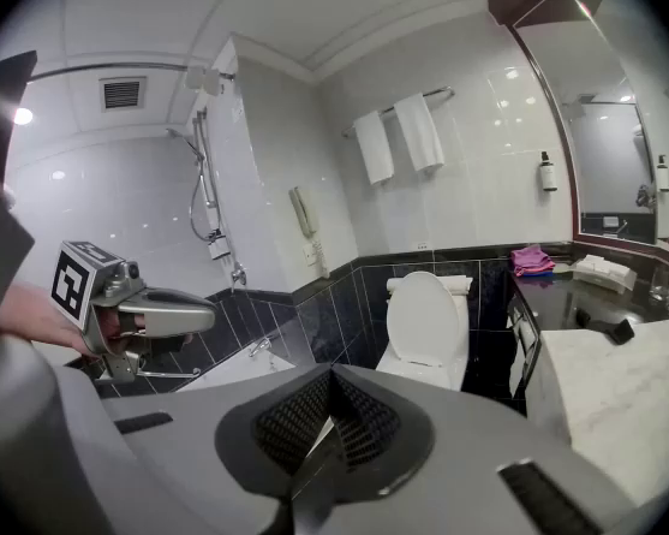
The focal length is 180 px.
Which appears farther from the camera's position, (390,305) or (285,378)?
(390,305)

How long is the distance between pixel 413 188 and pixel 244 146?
800 mm

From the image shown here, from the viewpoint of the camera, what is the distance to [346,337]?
1024mm

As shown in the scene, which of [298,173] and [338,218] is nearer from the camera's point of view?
[298,173]

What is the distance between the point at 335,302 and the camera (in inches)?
37.73

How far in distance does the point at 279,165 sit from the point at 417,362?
3.626 ft

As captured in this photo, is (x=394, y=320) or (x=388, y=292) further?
(x=388, y=292)

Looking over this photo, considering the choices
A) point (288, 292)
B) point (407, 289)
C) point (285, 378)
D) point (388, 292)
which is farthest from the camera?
point (388, 292)

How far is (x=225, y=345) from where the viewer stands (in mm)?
1149

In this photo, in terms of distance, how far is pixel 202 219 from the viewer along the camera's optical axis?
3.407 ft

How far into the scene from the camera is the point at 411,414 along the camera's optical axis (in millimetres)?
51

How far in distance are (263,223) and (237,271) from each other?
44.3cm

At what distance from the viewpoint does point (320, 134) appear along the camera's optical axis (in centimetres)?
92.4

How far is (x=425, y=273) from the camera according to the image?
75.8 cm

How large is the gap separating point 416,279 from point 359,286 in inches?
16.77

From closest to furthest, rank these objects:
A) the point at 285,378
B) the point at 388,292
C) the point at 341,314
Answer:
the point at 285,378 < the point at 341,314 < the point at 388,292

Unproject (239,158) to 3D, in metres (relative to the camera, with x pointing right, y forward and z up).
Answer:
(-0.412, 0.677, 0.481)

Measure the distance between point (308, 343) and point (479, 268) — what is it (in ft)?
2.945

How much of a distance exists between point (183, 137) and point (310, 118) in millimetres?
819

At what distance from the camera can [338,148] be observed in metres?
0.991

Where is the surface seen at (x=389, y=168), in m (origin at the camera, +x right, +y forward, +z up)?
(0.261, 0.785, 0.466)

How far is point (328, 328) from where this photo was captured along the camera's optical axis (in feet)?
2.970

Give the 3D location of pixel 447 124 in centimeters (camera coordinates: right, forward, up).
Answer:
(51.2, 63.0, 65.3)
